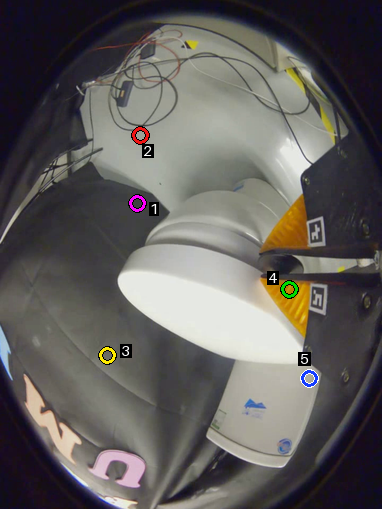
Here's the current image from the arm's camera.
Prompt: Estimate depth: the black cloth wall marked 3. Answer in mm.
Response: 449

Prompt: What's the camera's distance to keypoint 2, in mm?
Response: 495

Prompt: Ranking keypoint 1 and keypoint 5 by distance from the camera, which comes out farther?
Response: keypoint 1

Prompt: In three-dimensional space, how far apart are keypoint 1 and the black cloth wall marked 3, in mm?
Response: 610

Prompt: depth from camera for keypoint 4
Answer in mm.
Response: 92

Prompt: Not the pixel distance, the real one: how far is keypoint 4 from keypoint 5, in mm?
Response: 389

